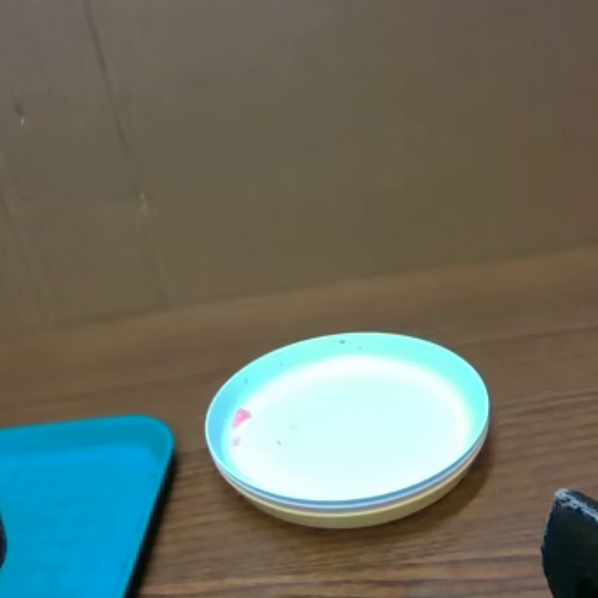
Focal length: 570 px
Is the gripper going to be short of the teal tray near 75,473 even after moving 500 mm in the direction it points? no
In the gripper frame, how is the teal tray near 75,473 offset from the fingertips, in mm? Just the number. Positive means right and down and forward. [-142, 203, 248]
